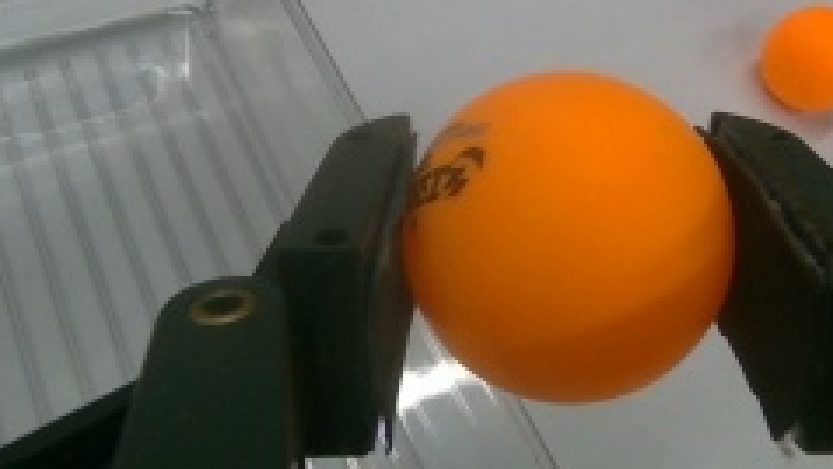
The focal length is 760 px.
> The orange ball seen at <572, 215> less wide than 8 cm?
yes
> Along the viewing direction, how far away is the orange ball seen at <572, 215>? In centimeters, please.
6.8
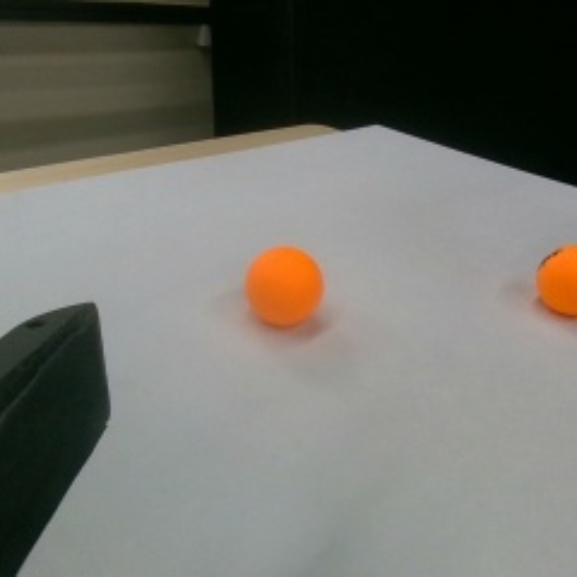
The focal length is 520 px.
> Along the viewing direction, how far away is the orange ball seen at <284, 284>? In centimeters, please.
25.1
